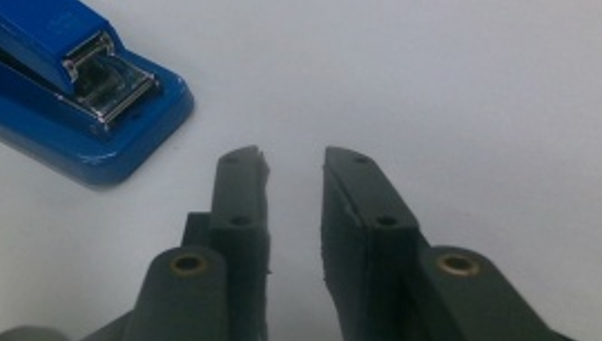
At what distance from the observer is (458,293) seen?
0.065 metres

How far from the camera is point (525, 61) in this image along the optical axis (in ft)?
0.625

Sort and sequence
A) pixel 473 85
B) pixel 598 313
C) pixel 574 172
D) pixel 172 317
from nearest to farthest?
1. pixel 172 317
2. pixel 598 313
3. pixel 574 172
4. pixel 473 85

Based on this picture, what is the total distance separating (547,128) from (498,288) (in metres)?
0.121

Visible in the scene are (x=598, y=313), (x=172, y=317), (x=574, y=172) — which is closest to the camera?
(x=172, y=317)

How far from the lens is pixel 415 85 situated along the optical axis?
0.182 metres

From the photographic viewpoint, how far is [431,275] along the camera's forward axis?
0.224 feet

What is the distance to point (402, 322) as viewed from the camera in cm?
7.7

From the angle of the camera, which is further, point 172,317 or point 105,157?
point 105,157

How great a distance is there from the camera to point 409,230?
7.4 centimetres

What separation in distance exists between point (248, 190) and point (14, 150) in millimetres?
115

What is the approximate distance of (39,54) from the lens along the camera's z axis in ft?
0.446

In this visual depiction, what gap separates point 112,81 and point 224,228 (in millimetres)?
102

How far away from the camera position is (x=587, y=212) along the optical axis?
14.9cm

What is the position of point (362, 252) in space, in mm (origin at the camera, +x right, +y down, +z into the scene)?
(9, 12, 75)

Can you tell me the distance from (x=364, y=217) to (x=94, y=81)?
0.115 meters

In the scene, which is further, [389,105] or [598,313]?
[389,105]

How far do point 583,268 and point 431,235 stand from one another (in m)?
0.039

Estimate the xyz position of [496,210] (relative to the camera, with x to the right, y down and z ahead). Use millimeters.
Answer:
(57, 12, 149)

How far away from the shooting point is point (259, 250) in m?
0.076

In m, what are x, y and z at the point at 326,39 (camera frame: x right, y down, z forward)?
(0.010, -0.053, 0.197)
